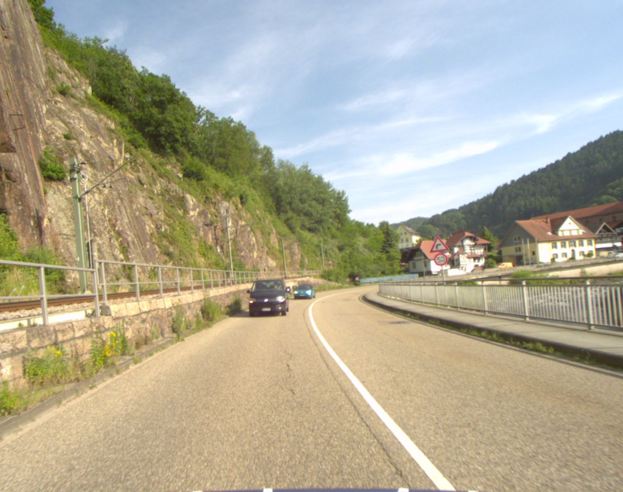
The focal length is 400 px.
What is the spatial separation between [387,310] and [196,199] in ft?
117

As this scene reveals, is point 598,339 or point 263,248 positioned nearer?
point 598,339

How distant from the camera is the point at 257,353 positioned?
9.77 metres

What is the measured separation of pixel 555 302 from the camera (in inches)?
417

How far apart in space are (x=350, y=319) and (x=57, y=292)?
15314 millimetres

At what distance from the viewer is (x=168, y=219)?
136 ft

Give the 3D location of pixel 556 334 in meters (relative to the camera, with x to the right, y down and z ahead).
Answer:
(5.28, 1.97, 9.26)

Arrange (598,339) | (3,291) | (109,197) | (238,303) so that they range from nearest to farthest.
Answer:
1. (598,339)
2. (3,291)
3. (238,303)
4. (109,197)

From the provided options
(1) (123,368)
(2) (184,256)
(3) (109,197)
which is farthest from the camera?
(2) (184,256)

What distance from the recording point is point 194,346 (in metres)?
11.0

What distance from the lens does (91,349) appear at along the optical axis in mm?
7281

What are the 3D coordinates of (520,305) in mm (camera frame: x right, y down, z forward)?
(5921, 1764, 12201)

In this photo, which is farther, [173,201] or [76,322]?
[173,201]

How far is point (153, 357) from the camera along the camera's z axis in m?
8.99

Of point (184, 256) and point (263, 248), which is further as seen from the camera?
point (263, 248)

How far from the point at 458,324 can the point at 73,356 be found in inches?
415

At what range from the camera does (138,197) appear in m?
37.6

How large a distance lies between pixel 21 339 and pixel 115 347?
2442mm

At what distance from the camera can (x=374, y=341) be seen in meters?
10.2

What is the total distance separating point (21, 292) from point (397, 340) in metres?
16.1

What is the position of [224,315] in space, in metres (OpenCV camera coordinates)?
(-4.72, 3.72, 20.69)

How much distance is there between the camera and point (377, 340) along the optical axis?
34.4ft

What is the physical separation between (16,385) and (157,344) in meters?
5.98
